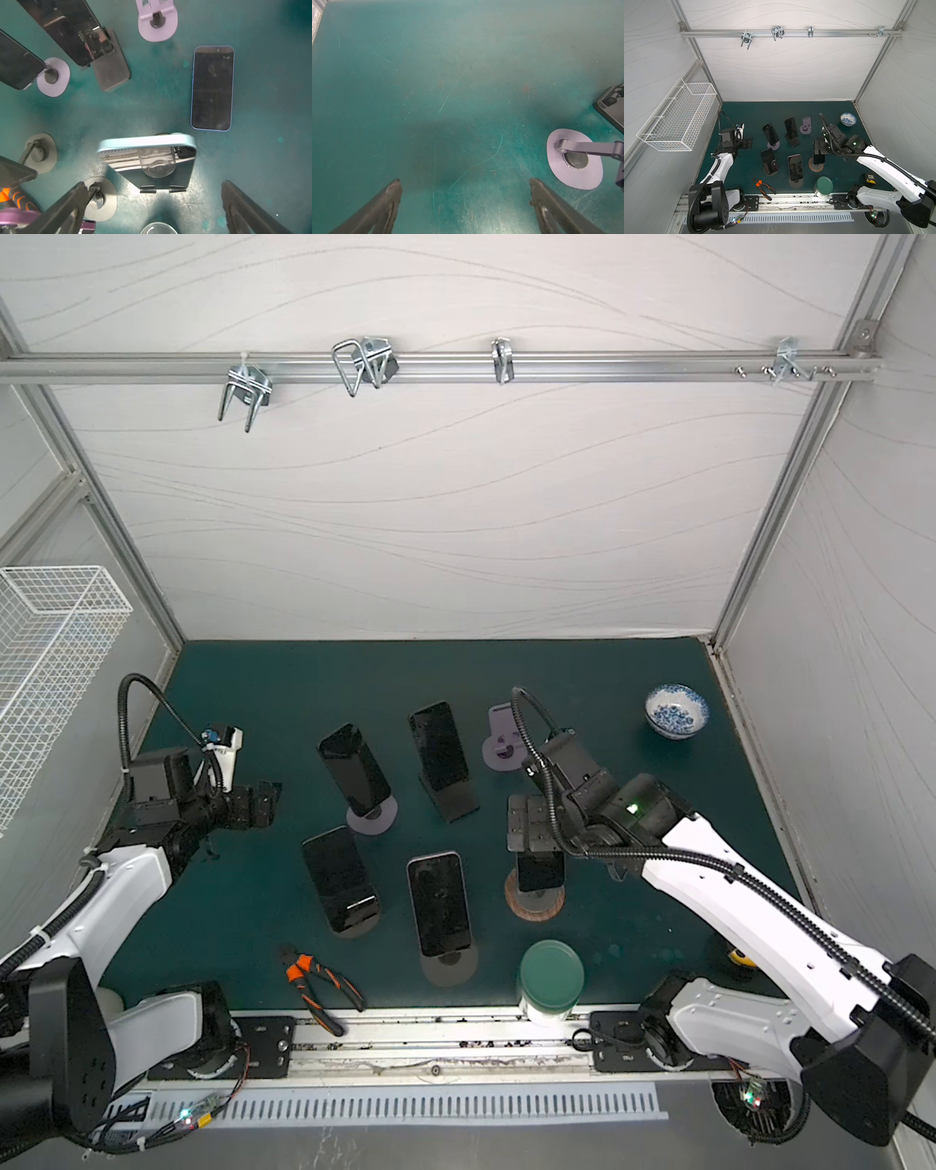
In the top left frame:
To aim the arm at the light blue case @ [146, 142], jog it 0.3 centimeters to the left and 3.2 centimeters up.
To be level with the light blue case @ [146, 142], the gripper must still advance 0.8 centimeters.
